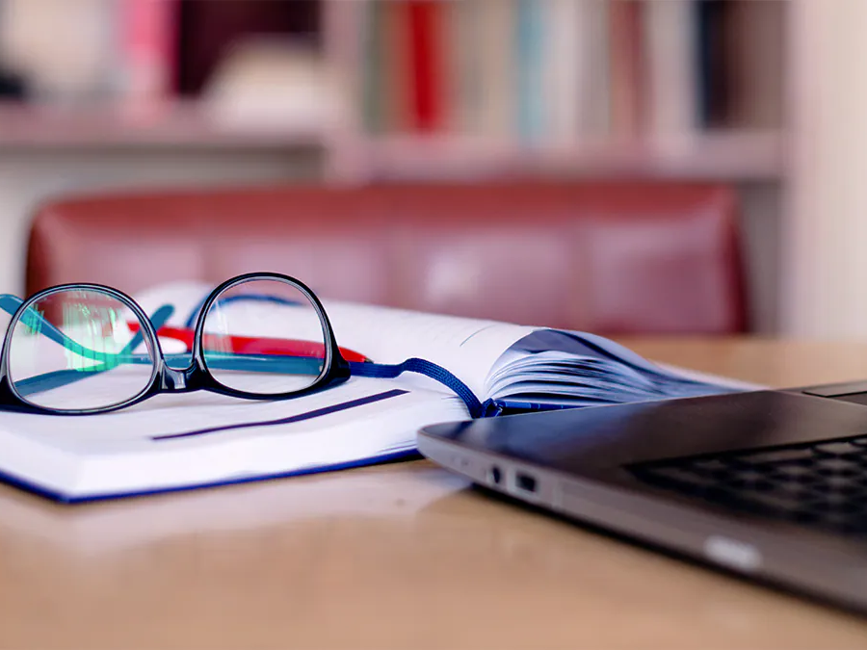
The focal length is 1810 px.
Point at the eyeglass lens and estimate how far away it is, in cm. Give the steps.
Pixel: (78, 351)
Edge pixels: (9, 351), (147, 352)
Size in pixels = √((147 - 9)² + (352 - 351)²) = 138 px
Physical size ≈ 5.9 cm
Depth = focal length × physical size / size in pixels = 1810 × 5.9 / 138 = 77.4 cm
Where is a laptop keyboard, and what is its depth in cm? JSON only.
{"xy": [839, 482], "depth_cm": 59.5}
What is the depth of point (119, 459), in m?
0.653
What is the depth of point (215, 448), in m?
0.673
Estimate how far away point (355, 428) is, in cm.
70.3
